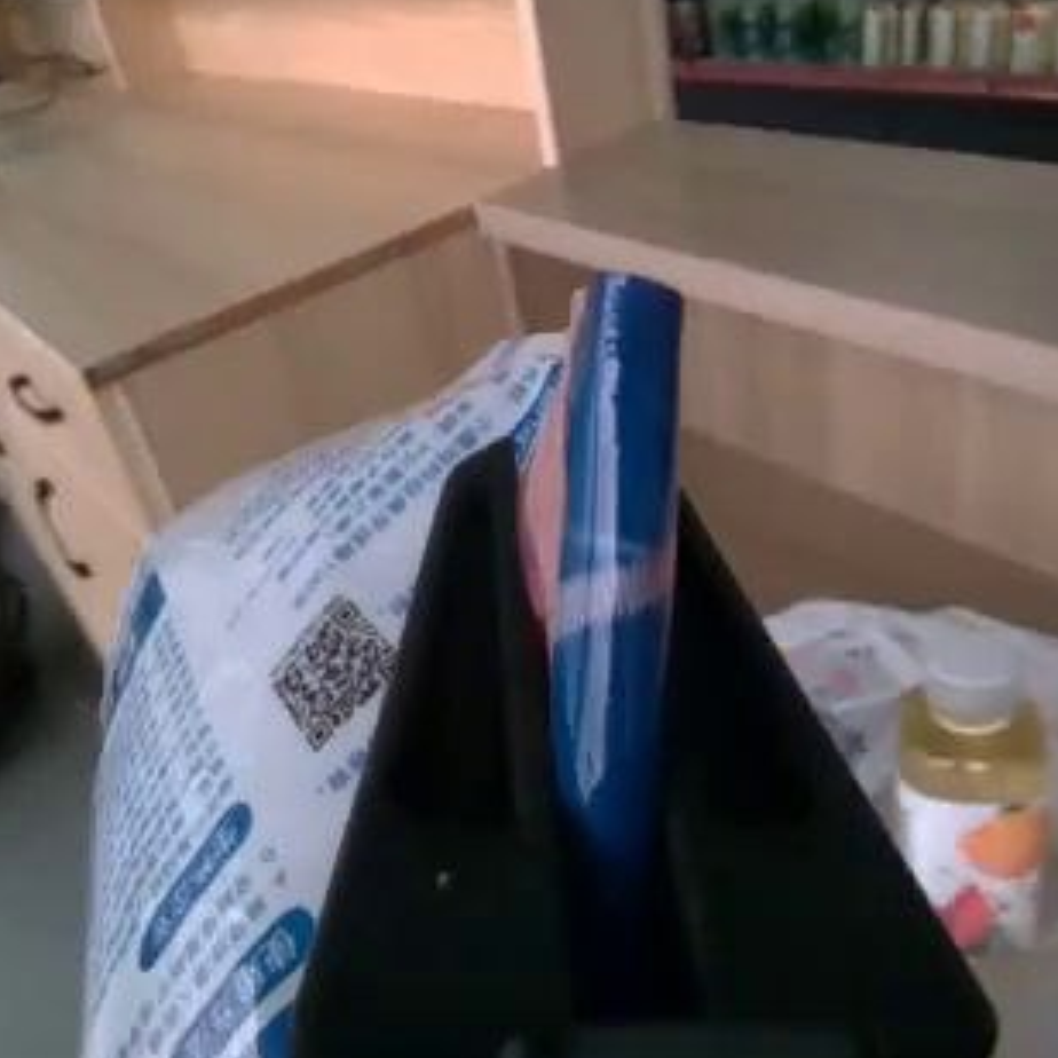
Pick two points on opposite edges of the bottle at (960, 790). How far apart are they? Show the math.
Physical size ≈ 5.8 cm
Opposite edges: (898, 790), (1045, 790)
Apparent size = 1045 - 898 = 147 px
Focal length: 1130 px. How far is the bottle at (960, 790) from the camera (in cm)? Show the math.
Distance = focal length × physical size / apparent size = 1130 × 5.8 / 147 = 44.6 cm
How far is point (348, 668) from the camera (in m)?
0.111
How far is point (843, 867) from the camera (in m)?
0.076
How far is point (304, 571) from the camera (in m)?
0.119
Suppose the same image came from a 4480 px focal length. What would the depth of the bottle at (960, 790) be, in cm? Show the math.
Distance = focal length × physical size / apparent size = 4480 × 5.8 / 147 = 176.8 cm
